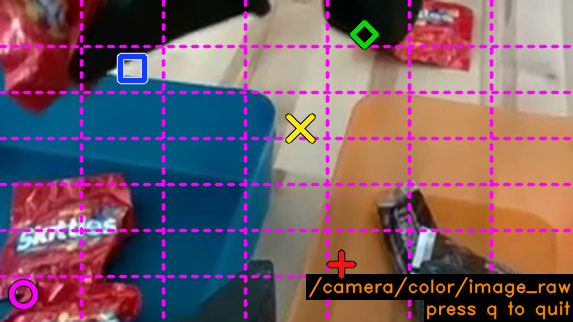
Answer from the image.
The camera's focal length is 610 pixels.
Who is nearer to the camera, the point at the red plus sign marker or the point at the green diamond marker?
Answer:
point at the green diamond marker
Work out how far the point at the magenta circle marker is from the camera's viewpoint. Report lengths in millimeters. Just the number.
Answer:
314
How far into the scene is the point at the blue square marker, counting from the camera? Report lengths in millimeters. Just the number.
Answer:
449
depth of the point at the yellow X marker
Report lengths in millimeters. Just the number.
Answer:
396
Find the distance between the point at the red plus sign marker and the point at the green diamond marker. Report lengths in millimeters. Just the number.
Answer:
138
